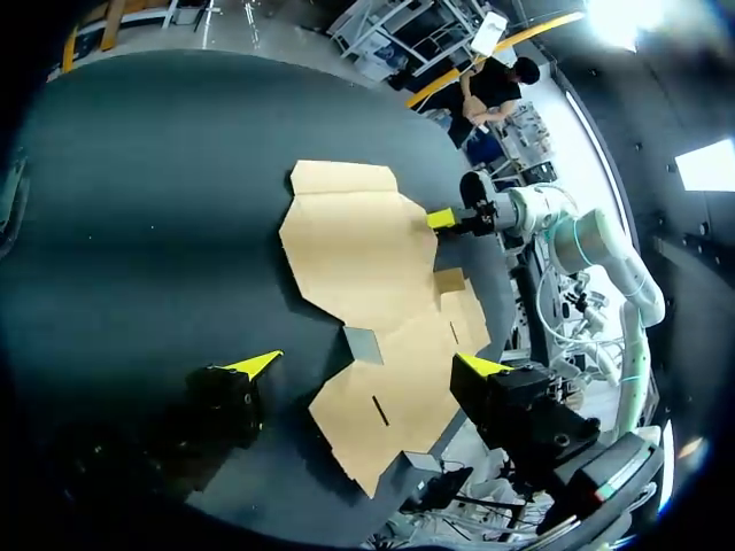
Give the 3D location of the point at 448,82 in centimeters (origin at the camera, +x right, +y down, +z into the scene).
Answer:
(34.4, -81.7, 78.2)

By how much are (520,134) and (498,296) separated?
4.604 metres

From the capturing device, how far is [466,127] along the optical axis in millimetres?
1459

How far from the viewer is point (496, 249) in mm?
674

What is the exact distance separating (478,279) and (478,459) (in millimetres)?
2368

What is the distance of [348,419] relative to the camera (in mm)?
201

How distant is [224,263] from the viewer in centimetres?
17.0

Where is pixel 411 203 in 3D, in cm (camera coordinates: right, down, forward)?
(6.9, -10.7, 38.2)

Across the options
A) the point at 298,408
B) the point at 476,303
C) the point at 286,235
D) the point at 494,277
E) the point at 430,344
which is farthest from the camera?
the point at 494,277

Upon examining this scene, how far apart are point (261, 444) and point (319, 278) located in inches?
6.35

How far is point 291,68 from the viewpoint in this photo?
282 mm

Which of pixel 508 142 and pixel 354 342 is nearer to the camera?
pixel 354 342

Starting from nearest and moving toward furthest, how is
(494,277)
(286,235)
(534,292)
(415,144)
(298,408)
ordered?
(298,408) < (286,235) < (415,144) < (494,277) < (534,292)

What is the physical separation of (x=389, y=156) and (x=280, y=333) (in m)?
0.334

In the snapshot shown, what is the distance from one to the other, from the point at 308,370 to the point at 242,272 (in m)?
0.100

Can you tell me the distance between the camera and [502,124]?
332.6cm

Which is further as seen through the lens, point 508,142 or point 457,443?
point 508,142

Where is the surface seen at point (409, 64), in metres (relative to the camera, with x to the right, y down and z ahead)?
(0.550, -2.825, 2.428)

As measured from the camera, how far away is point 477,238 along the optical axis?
56.4 centimetres

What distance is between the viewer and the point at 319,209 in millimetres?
248

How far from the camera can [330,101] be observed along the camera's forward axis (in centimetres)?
32.0

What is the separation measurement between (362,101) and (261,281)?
0.396 meters

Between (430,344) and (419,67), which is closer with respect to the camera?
(430,344)
